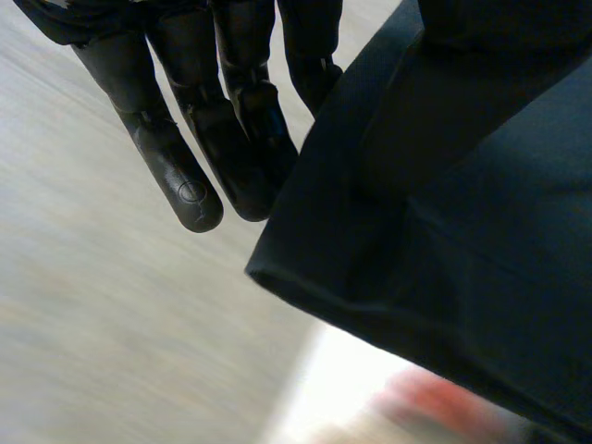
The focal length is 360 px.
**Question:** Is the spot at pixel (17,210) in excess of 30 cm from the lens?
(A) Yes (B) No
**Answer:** A

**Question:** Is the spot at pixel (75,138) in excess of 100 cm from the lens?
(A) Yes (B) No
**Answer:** B

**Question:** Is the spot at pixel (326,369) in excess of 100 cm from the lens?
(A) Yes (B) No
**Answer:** B

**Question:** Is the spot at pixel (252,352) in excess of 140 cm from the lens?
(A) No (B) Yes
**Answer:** A

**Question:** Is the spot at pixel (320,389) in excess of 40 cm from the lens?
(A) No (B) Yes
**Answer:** B

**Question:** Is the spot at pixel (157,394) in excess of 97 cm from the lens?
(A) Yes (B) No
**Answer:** B

